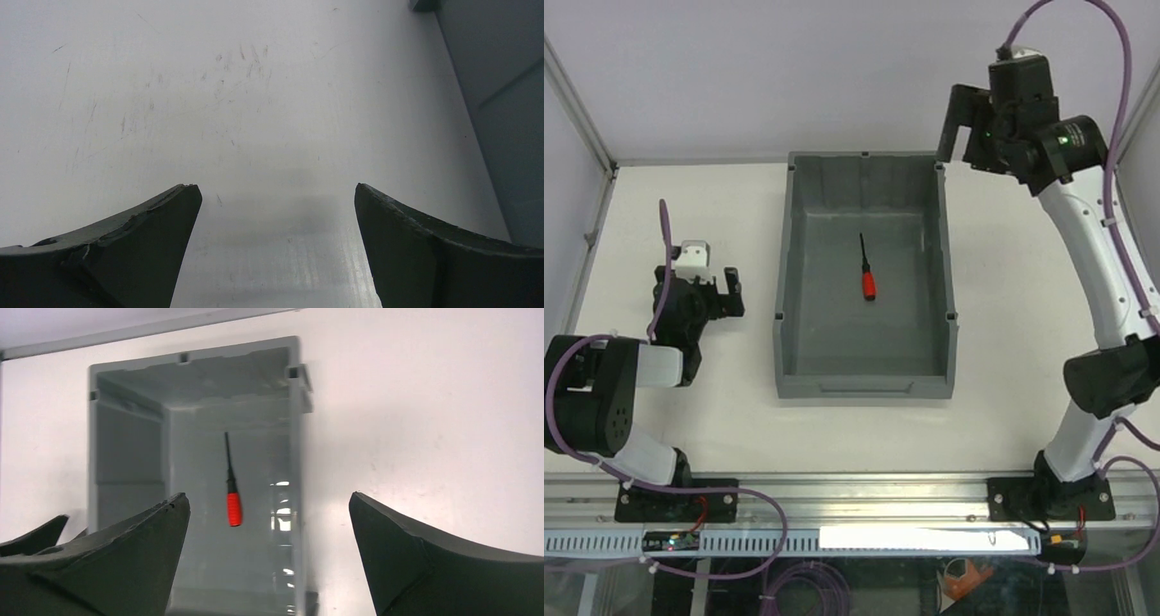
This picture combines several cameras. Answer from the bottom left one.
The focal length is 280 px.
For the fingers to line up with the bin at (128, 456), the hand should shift 22.0cm left.
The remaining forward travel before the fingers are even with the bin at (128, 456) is 19.5cm.
